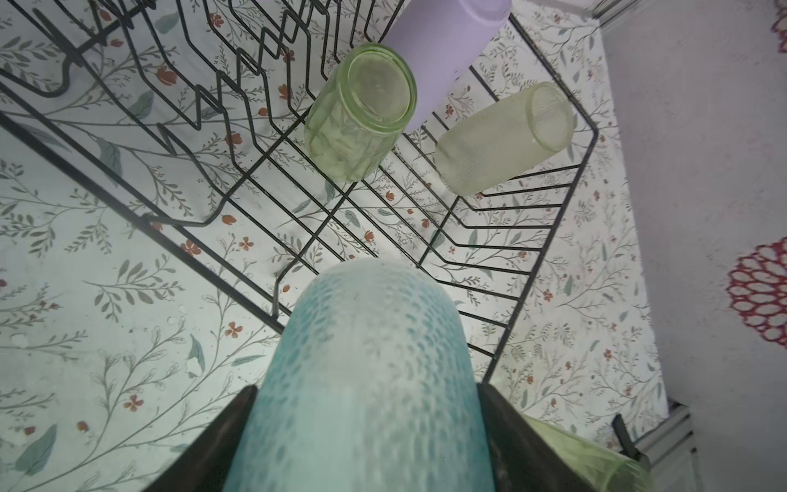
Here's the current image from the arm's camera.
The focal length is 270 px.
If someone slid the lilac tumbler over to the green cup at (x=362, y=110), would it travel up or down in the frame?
Down

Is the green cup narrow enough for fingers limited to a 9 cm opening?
Yes

